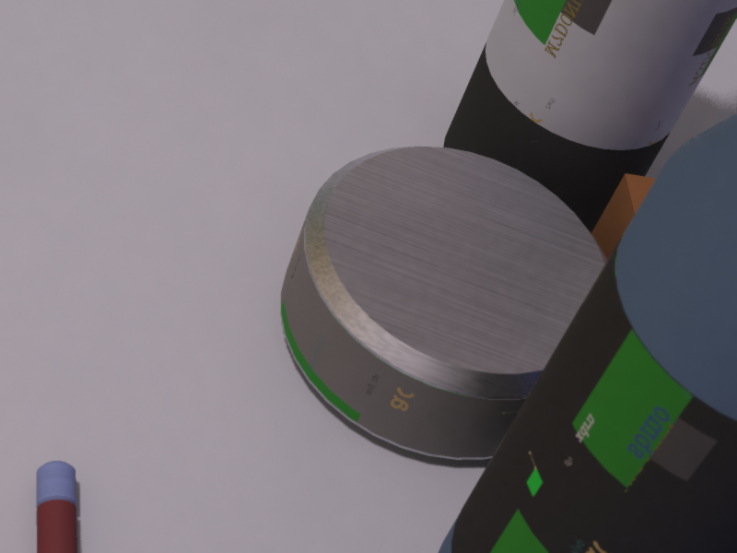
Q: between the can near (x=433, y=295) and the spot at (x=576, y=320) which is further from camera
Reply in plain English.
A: From the camera's viewpoint, the farther of the can near (x=433, y=295) and the spot at (x=576, y=320) is the can near (x=433, y=295).
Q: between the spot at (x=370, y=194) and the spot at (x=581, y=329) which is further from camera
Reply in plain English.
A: From the camera's viewpoint, the farther of the spot at (x=370, y=194) and the spot at (x=581, y=329) is the spot at (x=370, y=194).
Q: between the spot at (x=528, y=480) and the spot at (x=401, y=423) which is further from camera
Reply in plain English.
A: From the camera's viewpoint, the farther of the spot at (x=528, y=480) and the spot at (x=401, y=423) is the spot at (x=401, y=423).
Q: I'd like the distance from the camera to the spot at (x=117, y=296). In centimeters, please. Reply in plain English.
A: The estimated depth of the spot at (x=117, y=296) from the camera is 40.1 centimetres.
